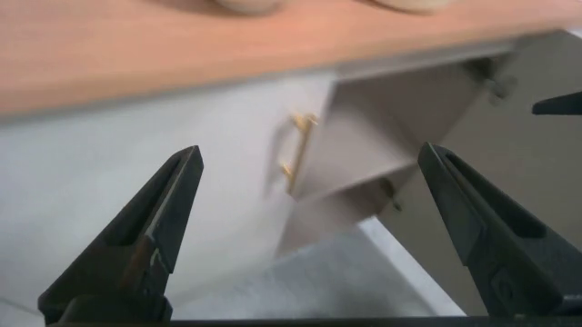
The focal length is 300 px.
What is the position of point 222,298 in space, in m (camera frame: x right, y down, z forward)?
(-0.184, 0.350, 0.789)

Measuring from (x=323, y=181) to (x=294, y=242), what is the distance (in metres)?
0.245

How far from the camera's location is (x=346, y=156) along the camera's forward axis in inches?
27.01

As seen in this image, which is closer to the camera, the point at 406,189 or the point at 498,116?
the point at 498,116

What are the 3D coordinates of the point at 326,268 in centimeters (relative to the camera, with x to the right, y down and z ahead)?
(10.8, 30.4, 89.3)

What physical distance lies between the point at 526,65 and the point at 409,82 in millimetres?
217

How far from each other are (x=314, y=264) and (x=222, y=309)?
0.287 meters

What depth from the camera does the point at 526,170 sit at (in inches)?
19.67

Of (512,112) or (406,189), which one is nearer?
(512,112)

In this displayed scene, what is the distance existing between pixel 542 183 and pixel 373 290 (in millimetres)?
552

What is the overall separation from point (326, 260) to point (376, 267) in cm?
16.6

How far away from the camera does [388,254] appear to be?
0.959 meters

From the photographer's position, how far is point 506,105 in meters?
0.481

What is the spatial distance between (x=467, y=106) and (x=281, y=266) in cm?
62.8

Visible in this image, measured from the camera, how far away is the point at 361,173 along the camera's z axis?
67.5 cm

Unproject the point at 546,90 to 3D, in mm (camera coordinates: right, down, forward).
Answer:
(378, -115, 434)

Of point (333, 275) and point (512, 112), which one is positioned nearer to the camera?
point (512, 112)

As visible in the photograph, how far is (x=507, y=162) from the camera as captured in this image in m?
0.517

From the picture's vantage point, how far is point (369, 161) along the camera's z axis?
69.0 cm

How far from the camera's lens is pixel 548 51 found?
0.419 m

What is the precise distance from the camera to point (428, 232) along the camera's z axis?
2.410 ft
